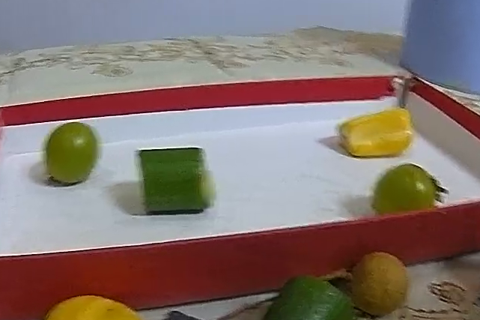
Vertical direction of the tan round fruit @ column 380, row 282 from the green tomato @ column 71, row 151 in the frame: down
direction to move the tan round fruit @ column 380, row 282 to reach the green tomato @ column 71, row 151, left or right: left
